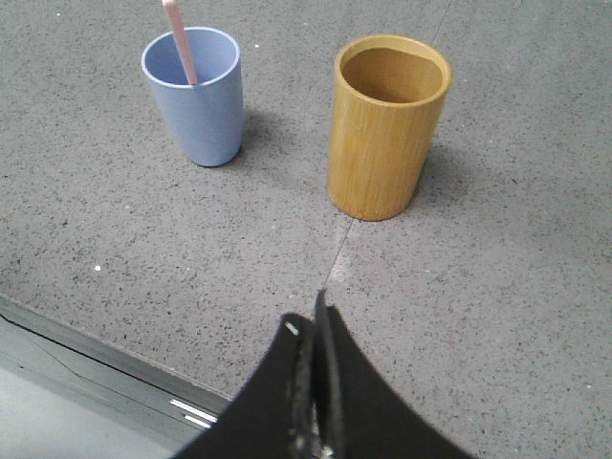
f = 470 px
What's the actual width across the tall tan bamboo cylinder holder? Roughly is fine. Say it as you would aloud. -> eight centimetres
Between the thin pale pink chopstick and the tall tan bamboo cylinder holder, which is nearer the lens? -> the thin pale pink chopstick
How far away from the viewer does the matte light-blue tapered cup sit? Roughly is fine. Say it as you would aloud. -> thirty-eight centimetres
